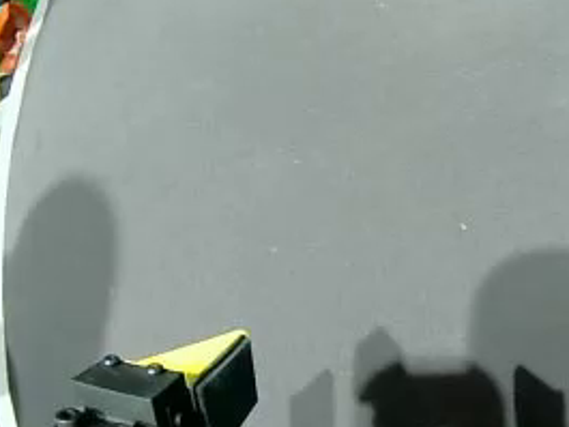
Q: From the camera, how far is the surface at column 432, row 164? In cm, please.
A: 22.5
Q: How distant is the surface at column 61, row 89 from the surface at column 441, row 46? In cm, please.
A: 33.6
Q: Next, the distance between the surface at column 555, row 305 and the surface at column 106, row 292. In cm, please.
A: 26.1
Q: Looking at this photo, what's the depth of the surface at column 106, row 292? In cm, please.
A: 28.1
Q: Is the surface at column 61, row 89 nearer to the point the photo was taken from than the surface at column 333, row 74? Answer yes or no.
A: No.
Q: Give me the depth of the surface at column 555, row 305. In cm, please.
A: 17.9
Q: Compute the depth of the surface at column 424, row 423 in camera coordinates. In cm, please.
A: 18.7
